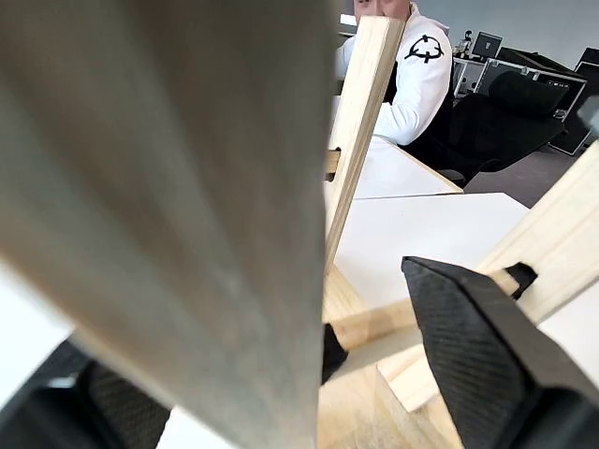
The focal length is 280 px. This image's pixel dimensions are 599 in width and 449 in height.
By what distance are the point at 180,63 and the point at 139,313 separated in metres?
0.05

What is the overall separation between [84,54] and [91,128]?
15 mm

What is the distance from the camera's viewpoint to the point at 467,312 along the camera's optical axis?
62mm

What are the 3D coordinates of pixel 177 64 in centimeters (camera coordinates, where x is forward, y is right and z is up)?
(4.6, -2.1, 2.9)

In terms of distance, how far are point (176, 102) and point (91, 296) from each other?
39 mm

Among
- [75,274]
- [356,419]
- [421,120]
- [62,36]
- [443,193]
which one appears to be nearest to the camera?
[62,36]

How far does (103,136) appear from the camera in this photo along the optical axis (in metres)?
0.04

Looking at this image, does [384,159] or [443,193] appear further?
[384,159]

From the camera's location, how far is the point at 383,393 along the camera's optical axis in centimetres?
22.4

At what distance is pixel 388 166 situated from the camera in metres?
0.62

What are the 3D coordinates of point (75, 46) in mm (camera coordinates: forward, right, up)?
(30, -25, 22)

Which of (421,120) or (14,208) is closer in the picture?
(14,208)

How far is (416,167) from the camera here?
62.7cm

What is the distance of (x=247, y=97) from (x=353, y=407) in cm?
22.3

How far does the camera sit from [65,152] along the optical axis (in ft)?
0.14

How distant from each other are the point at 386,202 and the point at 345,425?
362 millimetres

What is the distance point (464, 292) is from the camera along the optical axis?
2.56 inches

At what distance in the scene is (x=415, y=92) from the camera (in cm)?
76.0

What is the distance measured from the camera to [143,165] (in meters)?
0.05

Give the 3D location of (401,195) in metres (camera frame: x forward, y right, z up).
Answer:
(0.512, 0.174, 0.089)

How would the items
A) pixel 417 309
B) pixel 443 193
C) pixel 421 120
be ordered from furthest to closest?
pixel 421 120
pixel 443 193
pixel 417 309
